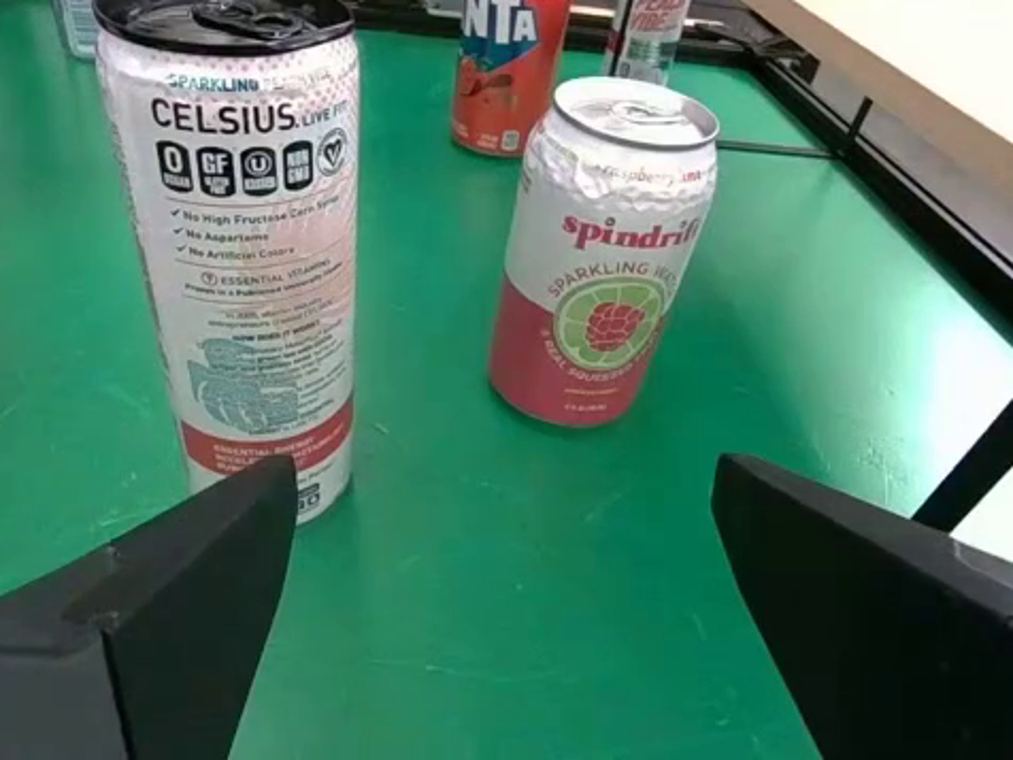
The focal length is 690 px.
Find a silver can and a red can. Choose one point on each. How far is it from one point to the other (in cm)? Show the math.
Silver can: at (230, 71), depth ~ 12.9 cm
Red can: at (513, 69), depth ~ 43.4 cm
Difference in the image plane ~ 15.6 cm
Depth difference = 43.4 - 12.9 = 30.5 cm
Distance = sqrt(difference in the image plane**2 + depth difference**2) = sqrt(15.6**2 + 30.5**2) = 34.3 cm
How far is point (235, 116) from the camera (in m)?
0.13
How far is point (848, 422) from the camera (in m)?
0.30
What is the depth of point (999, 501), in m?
0.28
